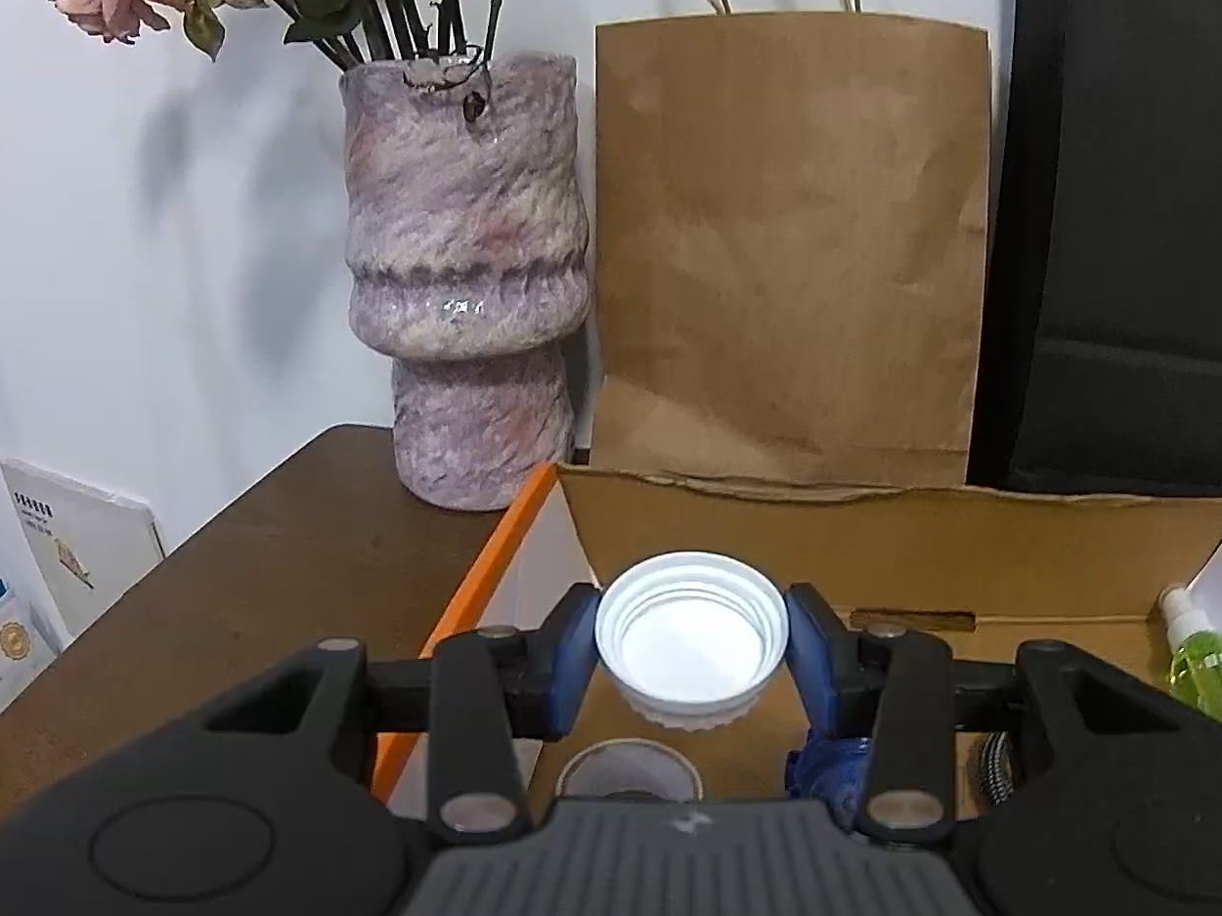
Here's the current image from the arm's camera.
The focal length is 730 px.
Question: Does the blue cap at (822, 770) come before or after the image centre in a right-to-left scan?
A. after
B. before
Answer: B

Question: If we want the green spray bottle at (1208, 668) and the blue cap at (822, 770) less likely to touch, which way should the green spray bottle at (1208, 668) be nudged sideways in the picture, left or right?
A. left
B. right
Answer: B

